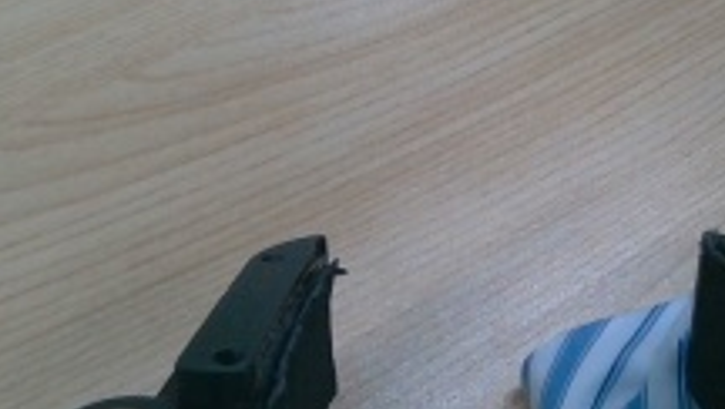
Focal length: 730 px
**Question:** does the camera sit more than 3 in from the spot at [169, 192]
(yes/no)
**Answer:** Yes

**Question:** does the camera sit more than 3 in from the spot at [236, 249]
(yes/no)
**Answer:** Yes

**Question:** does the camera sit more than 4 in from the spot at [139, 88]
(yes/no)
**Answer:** Yes

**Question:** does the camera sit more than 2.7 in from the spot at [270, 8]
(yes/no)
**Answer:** Yes

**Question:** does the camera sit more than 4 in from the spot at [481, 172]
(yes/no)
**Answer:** Yes

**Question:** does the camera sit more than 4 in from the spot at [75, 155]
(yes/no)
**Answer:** Yes

